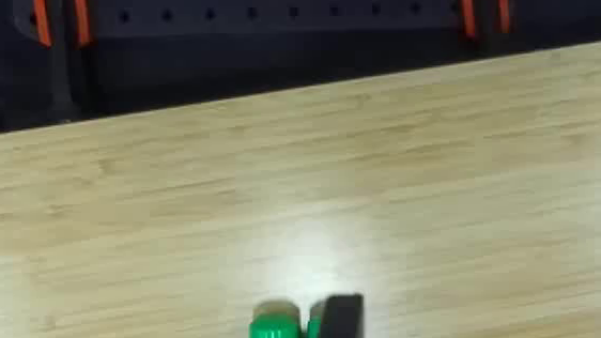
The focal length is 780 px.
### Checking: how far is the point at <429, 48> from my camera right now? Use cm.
59.2 centimetres

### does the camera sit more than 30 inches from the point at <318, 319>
No

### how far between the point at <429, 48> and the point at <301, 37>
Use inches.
3.8 inches

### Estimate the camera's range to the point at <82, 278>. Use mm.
459 millimetres

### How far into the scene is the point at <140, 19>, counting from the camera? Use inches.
23.7 inches

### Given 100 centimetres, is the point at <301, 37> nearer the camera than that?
Yes

